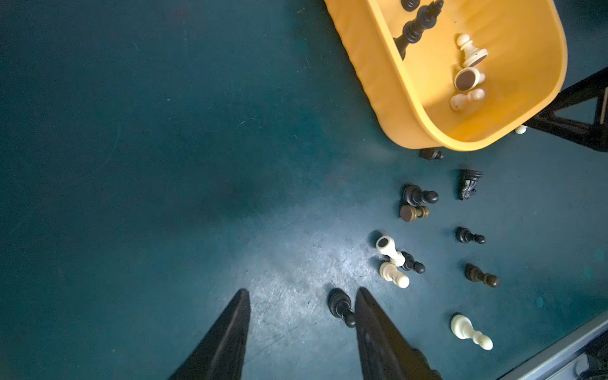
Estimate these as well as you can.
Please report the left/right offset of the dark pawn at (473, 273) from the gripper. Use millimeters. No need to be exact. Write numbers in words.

Right: one hundred eighty millimetres.

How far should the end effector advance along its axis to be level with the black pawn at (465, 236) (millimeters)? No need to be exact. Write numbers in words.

One hundred thirteen millimetres.

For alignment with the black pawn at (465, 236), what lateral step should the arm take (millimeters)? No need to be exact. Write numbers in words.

Right: one hundred seventy-two millimetres.

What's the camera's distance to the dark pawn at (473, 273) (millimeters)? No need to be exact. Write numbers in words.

Two hundred twenty-two millimetres.

